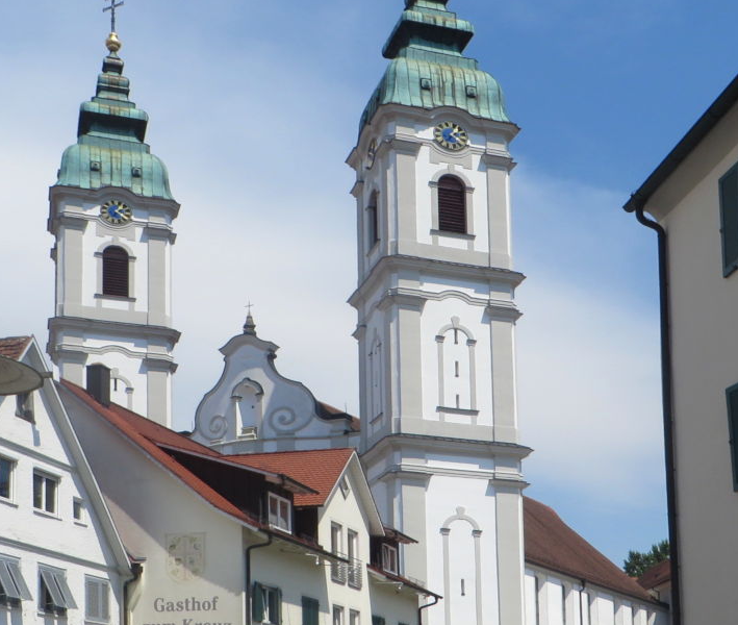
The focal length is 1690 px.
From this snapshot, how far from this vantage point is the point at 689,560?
786 inches

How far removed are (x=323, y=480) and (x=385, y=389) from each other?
61.4ft

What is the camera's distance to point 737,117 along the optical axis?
1819cm

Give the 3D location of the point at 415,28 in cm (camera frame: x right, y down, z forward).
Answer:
(198, -1199, 7159)

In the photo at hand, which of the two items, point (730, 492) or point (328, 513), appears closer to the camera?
point (730, 492)

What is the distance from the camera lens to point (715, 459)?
19.0 m

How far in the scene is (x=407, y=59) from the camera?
225ft

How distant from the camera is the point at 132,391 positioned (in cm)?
7536

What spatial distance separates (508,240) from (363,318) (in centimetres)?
654

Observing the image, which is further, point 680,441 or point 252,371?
point 252,371

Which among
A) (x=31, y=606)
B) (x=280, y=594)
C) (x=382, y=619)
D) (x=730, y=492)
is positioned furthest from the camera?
(x=382, y=619)

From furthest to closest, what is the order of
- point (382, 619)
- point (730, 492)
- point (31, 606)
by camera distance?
point (382, 619)
point (31, 606)
point (730, 492)

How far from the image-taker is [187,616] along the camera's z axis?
123ft

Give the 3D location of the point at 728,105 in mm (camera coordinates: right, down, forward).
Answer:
(3843, -2212, 18072)

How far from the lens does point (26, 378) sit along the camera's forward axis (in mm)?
8905

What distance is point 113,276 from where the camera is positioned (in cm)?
7797

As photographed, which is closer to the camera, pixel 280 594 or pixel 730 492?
pixel 730 492

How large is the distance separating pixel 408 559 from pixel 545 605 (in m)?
13.4

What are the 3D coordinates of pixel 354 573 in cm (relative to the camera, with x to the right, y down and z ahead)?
(-39, 699, 4536)

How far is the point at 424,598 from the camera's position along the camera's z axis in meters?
59.3

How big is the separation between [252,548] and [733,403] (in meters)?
21.3

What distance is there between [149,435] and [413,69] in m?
29.2

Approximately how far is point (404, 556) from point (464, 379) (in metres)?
7.07
